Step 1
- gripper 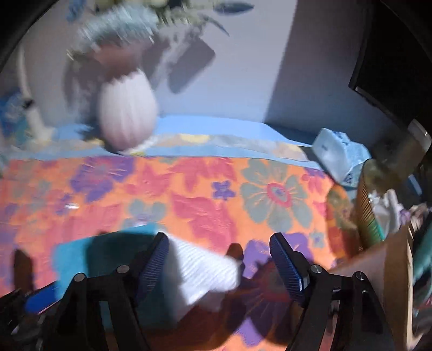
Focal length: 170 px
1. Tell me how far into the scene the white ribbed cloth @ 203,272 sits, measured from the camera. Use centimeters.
12.8 cm
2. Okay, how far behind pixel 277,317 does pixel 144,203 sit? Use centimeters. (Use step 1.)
6.2 cm
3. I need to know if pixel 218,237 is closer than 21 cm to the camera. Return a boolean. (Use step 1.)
true
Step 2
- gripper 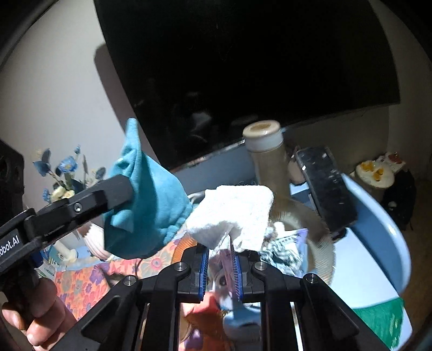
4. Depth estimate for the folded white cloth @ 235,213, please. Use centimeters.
9.8 cm
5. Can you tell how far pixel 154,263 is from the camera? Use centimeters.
36.0 cm
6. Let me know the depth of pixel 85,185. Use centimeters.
38.1 cm
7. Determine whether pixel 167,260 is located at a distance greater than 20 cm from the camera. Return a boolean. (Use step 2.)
true
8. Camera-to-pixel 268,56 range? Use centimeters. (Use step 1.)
21.8 cm
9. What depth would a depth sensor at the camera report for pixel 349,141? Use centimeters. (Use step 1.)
20.5 cm
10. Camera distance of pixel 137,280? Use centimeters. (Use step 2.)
6.5 cm
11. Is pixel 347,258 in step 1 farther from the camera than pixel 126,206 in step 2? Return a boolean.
true
